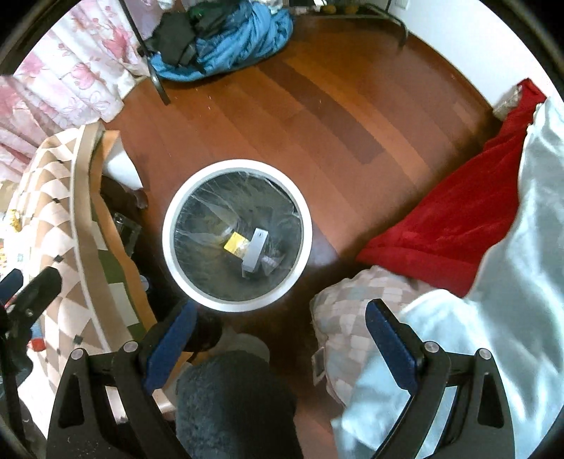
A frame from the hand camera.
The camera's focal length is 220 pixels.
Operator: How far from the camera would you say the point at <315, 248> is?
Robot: 61.4cm or so.
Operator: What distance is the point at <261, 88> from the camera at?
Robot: About 69.9cm.
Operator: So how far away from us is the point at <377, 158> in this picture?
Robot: About 64.7cm from the camera.
